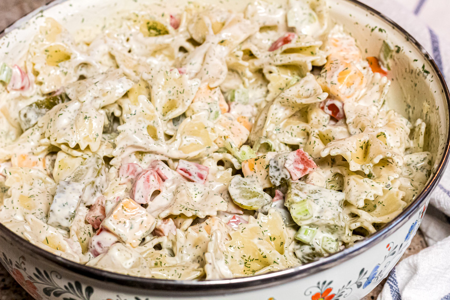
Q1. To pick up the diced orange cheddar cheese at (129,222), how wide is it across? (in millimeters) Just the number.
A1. 19

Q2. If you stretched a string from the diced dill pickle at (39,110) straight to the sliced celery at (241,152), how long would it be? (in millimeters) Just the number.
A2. 118

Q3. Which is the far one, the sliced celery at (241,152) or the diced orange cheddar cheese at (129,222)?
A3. sliced celery

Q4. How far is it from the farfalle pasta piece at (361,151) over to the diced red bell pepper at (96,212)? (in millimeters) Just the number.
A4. 140

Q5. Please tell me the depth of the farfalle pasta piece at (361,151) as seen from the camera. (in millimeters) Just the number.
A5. 346

